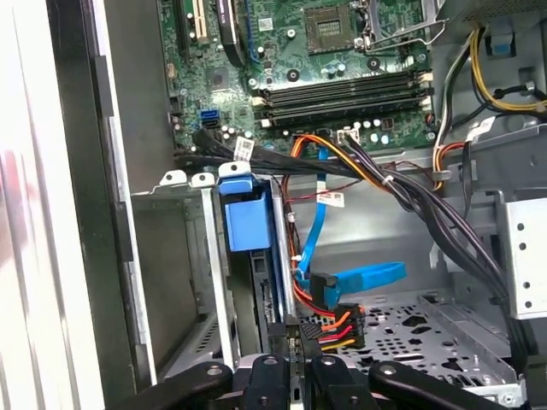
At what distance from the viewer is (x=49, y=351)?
36.4 centimetres

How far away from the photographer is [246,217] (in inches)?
7.25

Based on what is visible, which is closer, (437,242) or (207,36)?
(437,242)

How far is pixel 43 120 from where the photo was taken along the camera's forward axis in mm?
356

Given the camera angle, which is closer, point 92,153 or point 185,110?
point 92,153

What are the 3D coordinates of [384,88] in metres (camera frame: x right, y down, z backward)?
(0.102, -0.110, -0.307)

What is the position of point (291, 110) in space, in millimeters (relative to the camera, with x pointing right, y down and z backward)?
(19, -90, -312)

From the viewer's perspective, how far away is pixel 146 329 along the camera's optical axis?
0.589 ft

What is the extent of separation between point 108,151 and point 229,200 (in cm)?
6.7

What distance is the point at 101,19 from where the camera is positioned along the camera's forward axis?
17.5 centimetres

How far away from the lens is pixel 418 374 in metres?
0.10

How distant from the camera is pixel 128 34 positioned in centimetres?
24.2

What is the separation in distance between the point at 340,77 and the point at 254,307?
230 mm

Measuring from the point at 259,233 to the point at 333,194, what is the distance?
0.11 metres

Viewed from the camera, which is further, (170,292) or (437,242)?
(170,292)

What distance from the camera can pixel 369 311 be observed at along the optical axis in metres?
0.33

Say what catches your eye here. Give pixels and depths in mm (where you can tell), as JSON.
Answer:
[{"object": "disk", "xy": [249, 219], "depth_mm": 184}, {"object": "blue cable", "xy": [358, 278]}]

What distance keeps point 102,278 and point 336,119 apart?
23.2 centimetres
